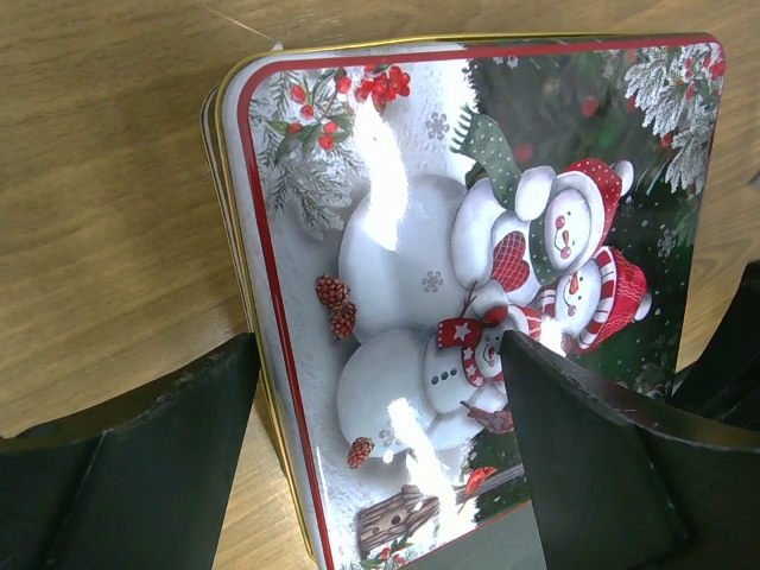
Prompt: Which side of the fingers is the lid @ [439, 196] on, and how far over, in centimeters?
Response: 1.8 centimeters to the right.

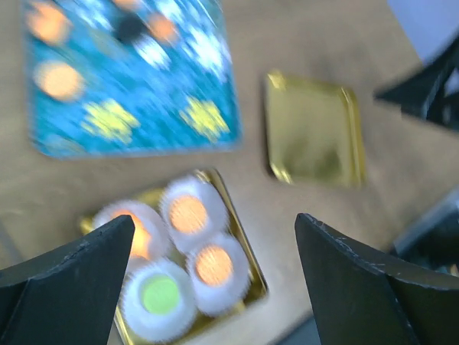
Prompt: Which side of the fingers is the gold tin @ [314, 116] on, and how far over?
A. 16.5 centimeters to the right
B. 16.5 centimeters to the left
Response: A.

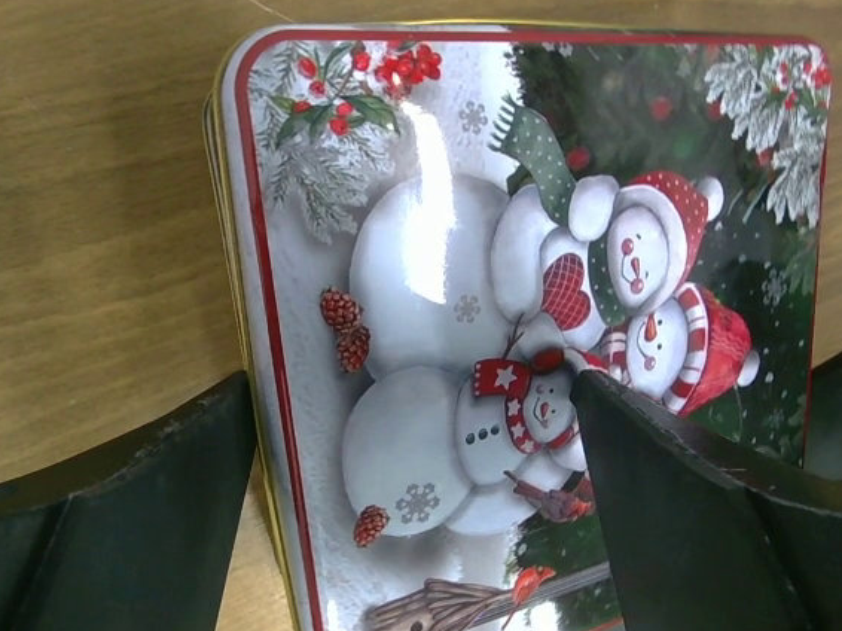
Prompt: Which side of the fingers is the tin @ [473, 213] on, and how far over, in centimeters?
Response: 1.3 centimeters to the right.

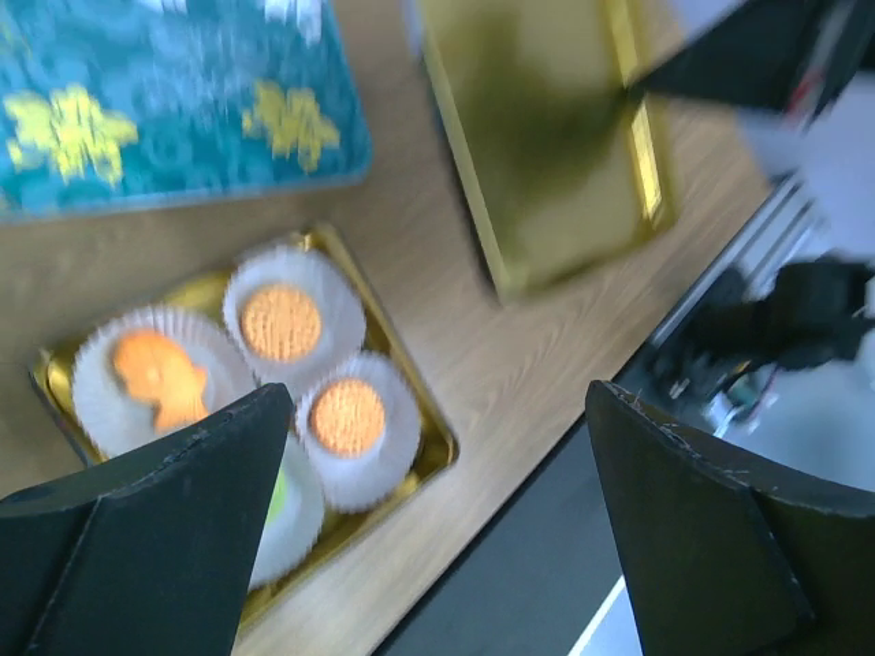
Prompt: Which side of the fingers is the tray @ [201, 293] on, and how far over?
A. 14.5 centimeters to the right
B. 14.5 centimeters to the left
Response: B.

